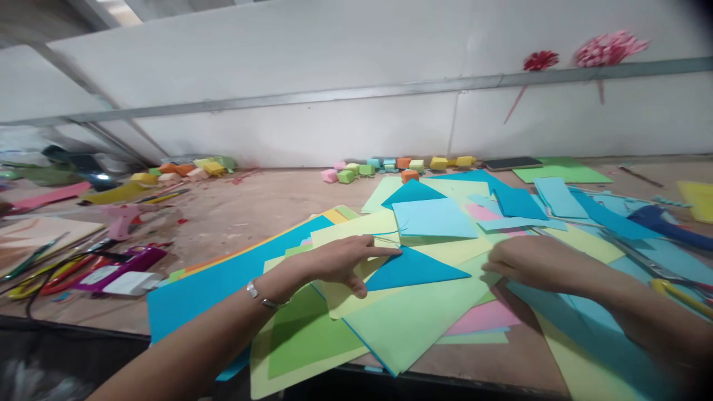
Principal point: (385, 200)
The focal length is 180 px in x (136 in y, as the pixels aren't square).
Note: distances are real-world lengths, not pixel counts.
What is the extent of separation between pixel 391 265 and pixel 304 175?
52.3 centimetres

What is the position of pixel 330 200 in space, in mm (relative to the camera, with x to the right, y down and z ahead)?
(-152, 0, 488)

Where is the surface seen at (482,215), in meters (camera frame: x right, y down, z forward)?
(0.207, 0.042, 0.379)

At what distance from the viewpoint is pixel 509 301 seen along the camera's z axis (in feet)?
0.794

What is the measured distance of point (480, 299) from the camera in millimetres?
245

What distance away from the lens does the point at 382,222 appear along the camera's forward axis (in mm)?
388

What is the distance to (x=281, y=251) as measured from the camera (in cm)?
34.3

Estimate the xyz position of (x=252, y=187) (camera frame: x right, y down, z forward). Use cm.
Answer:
(-45.1, -5.8, 59.9)

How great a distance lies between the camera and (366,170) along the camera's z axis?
0.562 meters

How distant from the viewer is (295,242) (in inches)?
14.28

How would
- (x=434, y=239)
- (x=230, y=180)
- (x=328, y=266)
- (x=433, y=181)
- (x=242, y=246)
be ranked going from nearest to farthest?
(x=328, y=266), (x=434, y=239), (x=242, y=246), (x=433, y=181), (x=230, y=180)

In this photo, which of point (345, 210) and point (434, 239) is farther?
point (345, 210)

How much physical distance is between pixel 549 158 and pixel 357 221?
27.34 inches

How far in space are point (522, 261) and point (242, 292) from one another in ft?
1.023

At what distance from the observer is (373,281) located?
0.277 meters

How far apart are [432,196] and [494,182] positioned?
0.202 meters

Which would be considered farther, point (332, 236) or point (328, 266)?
point (332, 236)

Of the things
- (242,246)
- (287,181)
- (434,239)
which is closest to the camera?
(434,239)

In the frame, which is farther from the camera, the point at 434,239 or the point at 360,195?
the point at 360,195

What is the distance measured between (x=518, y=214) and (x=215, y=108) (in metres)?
0.913

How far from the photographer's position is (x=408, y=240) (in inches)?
13.48

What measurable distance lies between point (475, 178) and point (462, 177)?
0.121 feet

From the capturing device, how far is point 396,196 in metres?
0.446
